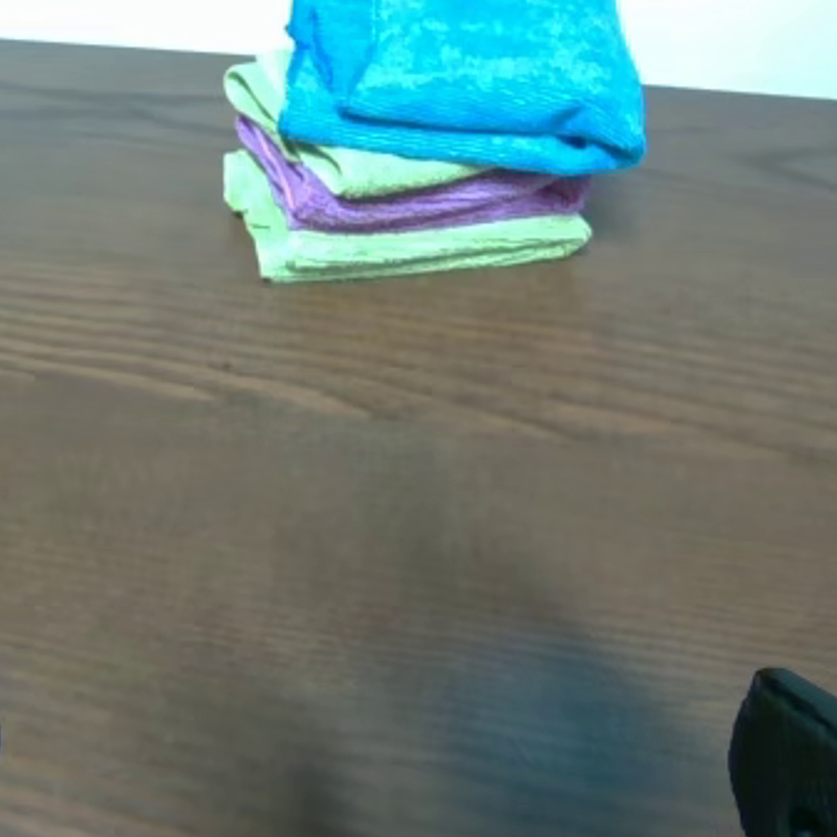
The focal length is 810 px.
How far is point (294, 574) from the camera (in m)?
0.26
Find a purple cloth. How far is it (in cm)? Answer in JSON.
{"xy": [497, 194], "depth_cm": 36.0}
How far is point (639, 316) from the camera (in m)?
0.37
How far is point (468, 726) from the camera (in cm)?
22.9
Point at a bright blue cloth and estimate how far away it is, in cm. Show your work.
Pixel: (470, 68)
Edge pixels: (289, 73), (634, 73)
Size in pixels = 634 − 289 = 345 px
Actual size ≈ 14.4 cm
Distance = focal length × actual size ÷ size in pixels = 810 × 14.4 ÷ 345 = 33.8 cm
